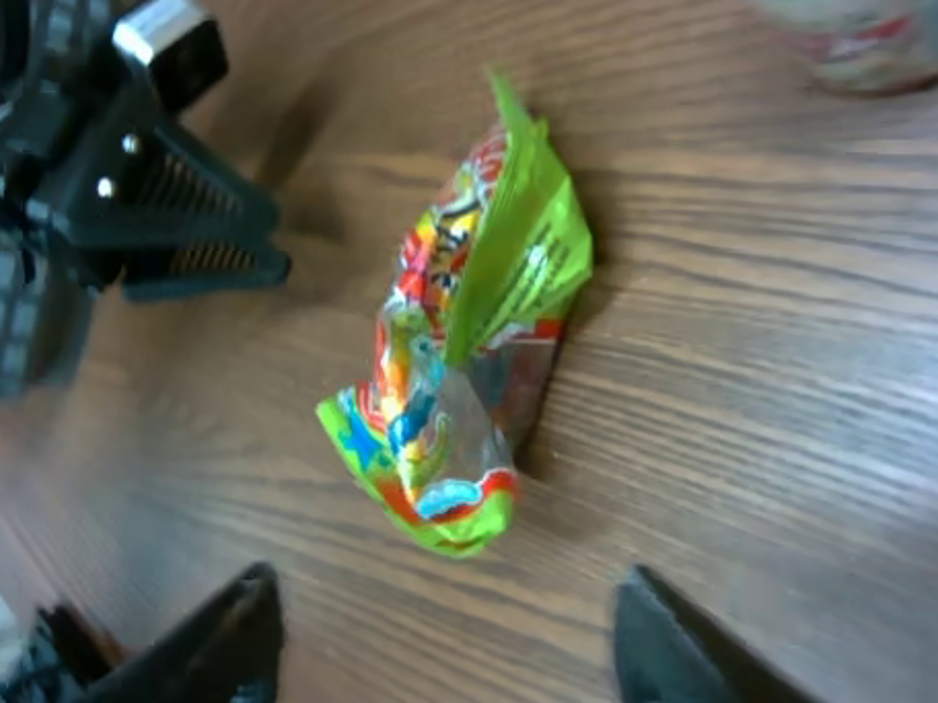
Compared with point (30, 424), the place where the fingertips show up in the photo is lower.
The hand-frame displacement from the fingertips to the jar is 10.8 cm to the right, 7.4 cm up and 10.9 cm forward.
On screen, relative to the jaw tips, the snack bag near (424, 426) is higher.
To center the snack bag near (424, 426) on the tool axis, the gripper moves 0.7 cm to the left and 3.4 cm down.
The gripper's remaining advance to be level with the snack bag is 10.6 cm.
